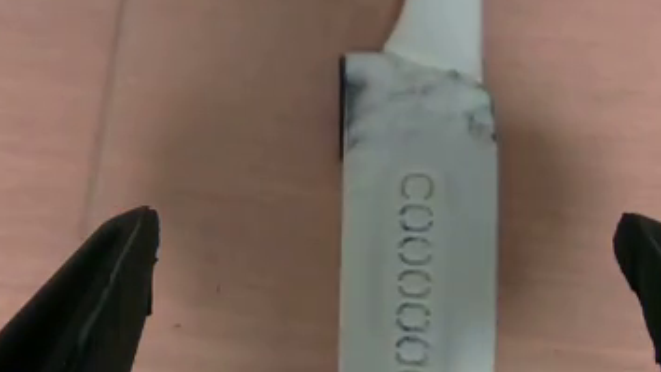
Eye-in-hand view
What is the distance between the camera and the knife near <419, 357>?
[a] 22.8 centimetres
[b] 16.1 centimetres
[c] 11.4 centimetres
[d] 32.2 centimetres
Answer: b
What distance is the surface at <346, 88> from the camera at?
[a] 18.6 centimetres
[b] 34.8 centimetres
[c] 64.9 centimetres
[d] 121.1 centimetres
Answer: a
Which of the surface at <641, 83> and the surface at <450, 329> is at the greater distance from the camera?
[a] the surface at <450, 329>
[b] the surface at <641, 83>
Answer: b
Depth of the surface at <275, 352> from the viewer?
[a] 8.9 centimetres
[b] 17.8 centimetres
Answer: b
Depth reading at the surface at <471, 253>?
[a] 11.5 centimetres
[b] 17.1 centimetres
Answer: b
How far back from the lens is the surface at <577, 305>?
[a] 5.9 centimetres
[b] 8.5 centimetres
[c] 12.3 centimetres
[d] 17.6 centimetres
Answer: d
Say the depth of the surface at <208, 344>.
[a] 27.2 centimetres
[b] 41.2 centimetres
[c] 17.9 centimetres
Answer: c
